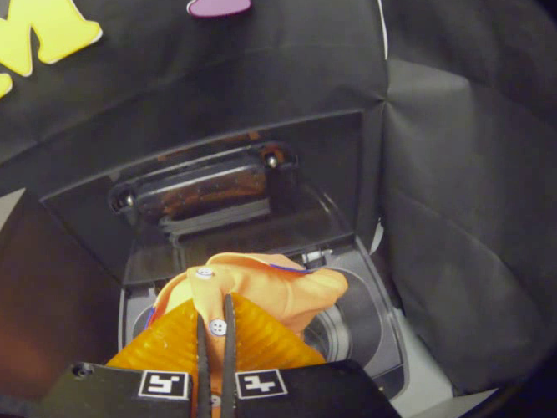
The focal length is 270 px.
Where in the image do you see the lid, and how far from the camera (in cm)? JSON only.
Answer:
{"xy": [211, 196], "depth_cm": 25.9}

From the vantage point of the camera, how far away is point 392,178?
695mm

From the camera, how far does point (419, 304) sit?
746 mm

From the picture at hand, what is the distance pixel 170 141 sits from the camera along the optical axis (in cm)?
63.2

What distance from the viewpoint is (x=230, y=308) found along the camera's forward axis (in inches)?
4.81

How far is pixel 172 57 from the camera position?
1.528 feet

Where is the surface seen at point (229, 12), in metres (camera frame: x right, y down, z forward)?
(-0.077, -0.494, 0.434)

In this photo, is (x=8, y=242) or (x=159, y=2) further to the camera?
(x=159, y=2)

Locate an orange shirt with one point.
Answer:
(261, 288)

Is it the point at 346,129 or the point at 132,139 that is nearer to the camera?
the point at 346,129

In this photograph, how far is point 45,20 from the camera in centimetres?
23.2

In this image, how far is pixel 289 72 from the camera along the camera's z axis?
0.590 metres

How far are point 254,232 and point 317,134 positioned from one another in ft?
0.500

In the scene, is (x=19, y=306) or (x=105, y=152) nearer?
(x=19, y=306)

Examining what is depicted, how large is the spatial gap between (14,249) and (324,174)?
0.379m

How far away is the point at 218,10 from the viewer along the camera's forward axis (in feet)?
1.371

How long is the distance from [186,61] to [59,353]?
0.673 metres

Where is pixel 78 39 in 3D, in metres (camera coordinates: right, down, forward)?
(-0.379, -0.395, 0.316)

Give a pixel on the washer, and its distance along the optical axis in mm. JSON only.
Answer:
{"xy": [370, 322], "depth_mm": 314}

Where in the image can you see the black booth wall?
(478, 205)

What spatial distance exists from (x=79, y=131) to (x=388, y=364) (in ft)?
2.603
